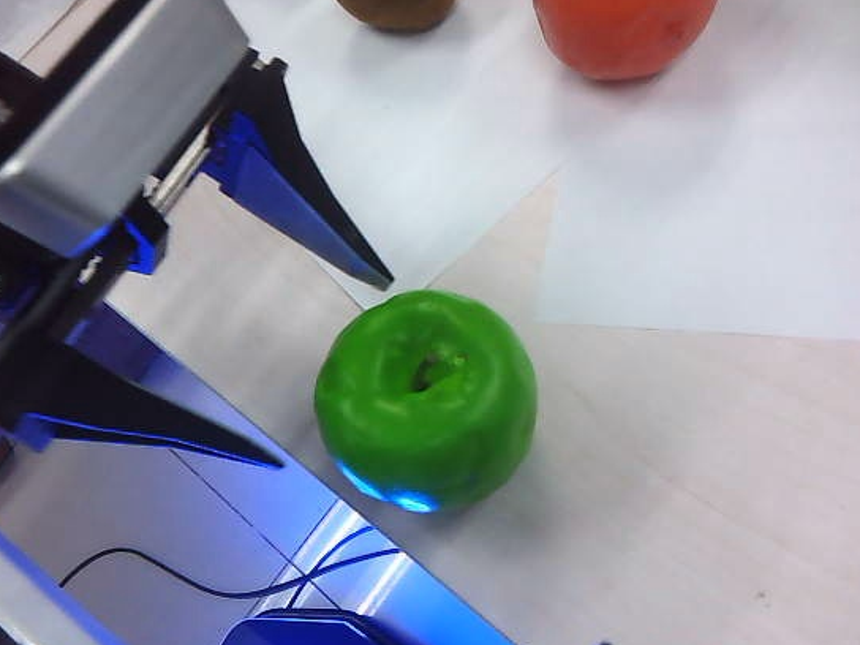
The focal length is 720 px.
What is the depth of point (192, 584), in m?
1.179
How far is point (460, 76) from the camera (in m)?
0.370
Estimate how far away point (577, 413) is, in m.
0.283
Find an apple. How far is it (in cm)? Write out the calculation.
Pixel: (426, 383)
Opposite edges: (329, 452), (525, 354)
Size in the image = √((525 - 329)² + (452 - 354)²) = 219 px
Physical size ≈ 7.4 cm
Distance = focal length · physical size / size in the image = 720 · 7.4 / 219 = 24.3 cm
